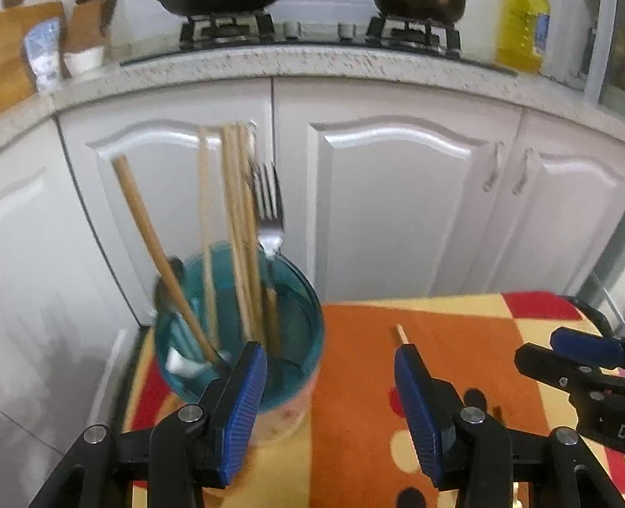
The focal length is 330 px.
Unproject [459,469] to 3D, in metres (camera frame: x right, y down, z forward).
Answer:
(0.034, 0.050, 0.060)

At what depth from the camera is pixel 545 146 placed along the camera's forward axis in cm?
51.3

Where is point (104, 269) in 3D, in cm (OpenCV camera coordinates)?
(-52.8, 3.1, 72.6)

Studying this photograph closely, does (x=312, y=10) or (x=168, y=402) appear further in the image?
(x=312, y=10)

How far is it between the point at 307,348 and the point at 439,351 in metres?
0.190

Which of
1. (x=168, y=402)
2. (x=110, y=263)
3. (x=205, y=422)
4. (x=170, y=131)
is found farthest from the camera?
(x=110, y=263)

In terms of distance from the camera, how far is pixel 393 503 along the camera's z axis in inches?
8.58

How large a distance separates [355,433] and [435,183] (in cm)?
47.7

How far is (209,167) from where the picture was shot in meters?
0.577

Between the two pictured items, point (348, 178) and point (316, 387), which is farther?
point (348, 178)

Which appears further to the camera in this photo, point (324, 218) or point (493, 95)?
point (324, 218)

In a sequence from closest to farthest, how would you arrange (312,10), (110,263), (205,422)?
(205,422) → (110,263) → (312,10)

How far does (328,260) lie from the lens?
725mm

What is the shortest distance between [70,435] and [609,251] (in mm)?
1472

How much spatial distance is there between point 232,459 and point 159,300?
16.4 cm

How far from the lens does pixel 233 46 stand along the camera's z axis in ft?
1.580

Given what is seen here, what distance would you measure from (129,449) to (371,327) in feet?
1.062

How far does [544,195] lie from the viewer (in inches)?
23.14

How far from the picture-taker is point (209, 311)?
0.834 ft

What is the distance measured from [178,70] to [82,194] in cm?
37.6

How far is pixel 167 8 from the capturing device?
549 mm

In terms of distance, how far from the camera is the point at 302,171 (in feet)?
1.927

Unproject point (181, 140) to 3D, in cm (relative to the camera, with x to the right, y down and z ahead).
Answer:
(-23.5, -20.6, 54.1)
